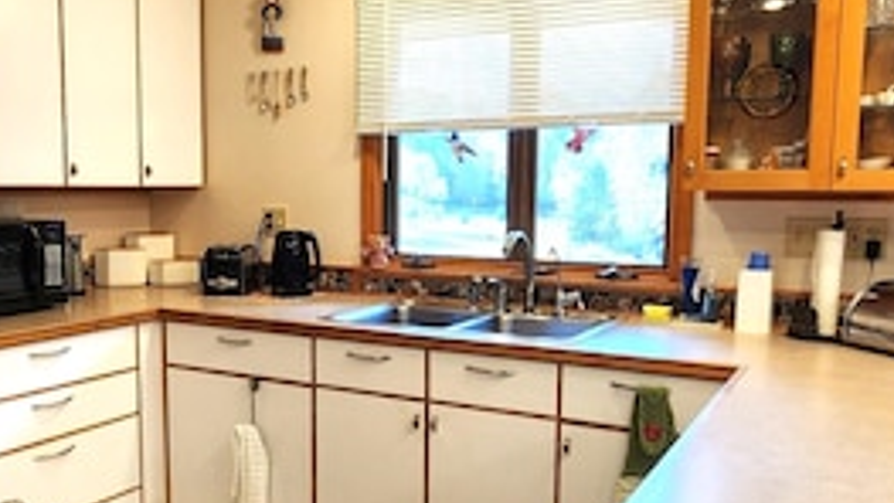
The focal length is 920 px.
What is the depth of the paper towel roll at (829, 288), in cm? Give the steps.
Opposite edges: (831, 225), (822, 337)
Real span ≈ 29.1 cm
Span in the image = √((831 - 822)² + (337 - 225)²) = 112 px
Depth = focal length · real span / span in the image = 920 · 29.1 / 112 = 239.0 cm
